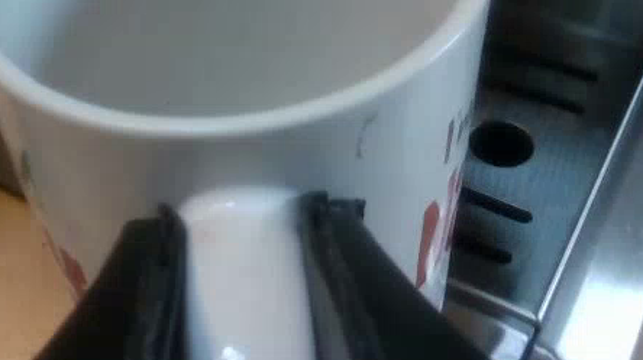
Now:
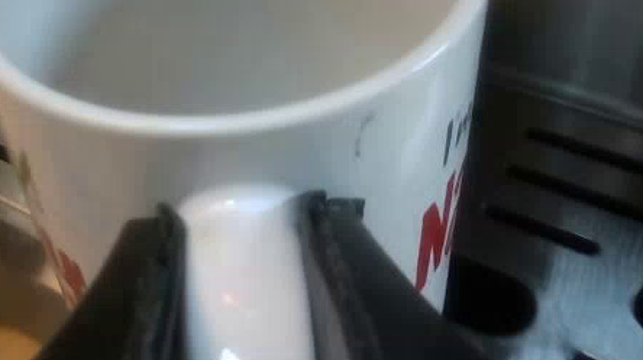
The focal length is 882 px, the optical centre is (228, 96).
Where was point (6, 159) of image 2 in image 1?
out of view
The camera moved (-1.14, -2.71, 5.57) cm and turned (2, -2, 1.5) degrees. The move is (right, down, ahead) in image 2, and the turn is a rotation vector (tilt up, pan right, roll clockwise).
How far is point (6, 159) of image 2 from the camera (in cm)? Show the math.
Match in image 1: out of view, so can't triangulate
Estimated depth ≈ 27.2 cm
